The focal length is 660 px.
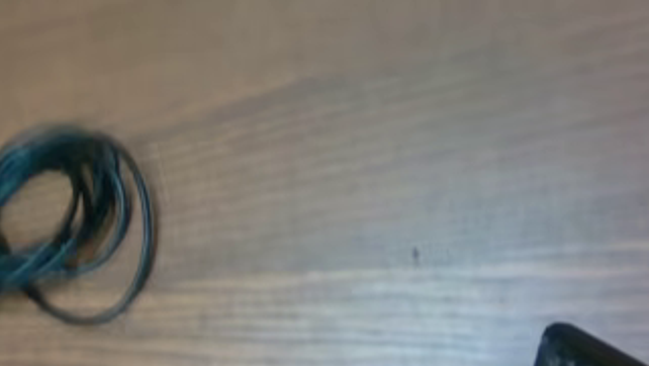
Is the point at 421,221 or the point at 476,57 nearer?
the point at 421,221

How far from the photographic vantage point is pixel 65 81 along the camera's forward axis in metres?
0.44

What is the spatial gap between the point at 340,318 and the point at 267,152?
10.4 cm

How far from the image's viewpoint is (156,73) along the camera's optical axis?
16.80 inches

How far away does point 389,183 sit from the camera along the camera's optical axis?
0.37 m

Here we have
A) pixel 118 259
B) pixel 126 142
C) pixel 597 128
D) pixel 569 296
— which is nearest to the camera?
pixel 569 296

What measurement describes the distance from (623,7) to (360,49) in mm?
142

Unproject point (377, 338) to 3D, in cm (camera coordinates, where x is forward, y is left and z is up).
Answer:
(34.0, -2.4, -7.5)

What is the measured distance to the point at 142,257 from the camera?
0.37 m

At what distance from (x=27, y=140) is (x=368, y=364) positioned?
10.49 inches

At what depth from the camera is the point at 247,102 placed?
40.4 cm

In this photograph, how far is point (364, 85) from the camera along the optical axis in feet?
1.28

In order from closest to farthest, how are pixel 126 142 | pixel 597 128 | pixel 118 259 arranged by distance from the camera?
1. pixel 597 128
2. pixel 118 259
3. pixel 126 142

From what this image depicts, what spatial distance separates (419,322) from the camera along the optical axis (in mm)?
339

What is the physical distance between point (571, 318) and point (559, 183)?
0.07 metres

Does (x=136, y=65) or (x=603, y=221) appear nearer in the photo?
(x=603, y=221)

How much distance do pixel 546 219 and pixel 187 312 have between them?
7.55 inches

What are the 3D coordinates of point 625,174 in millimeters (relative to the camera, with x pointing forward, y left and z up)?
(345, -143, 5)

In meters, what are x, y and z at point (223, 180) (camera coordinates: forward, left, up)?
(0.388, 0.061, 0.001)

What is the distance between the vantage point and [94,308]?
1.231 feet

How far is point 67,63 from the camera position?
44.8cm

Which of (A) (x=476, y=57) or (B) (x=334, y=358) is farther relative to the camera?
(A) (x=476, y=57)

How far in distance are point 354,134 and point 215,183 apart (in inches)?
3.41
